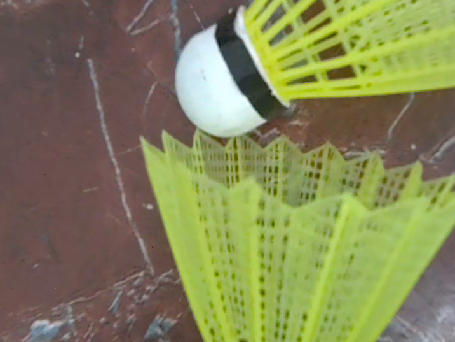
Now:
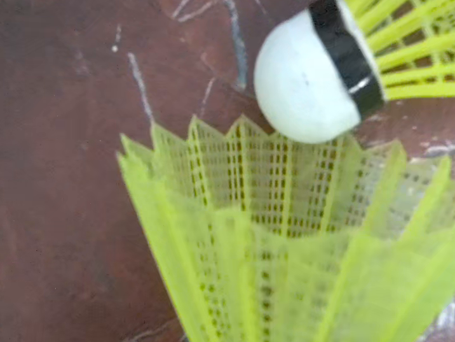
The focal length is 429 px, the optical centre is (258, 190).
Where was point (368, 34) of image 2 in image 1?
[255, 37]
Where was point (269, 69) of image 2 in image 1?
[183, 69]
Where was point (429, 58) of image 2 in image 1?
[309, 60]
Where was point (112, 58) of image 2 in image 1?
[74, 63]
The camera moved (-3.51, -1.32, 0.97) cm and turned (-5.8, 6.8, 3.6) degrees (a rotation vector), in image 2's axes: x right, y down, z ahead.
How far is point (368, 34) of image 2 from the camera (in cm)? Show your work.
Match in image 1: (255, 37)
Lens distortion: small, but non-square pixels can throw off triangulation
Estimated depth: about 8.3 cm
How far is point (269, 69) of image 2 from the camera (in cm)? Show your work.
Match in image 1: (183, 69)
Lens distortion: small, but non-square pixels can throw off triangulation
Estimated depth: about 8.9 cm
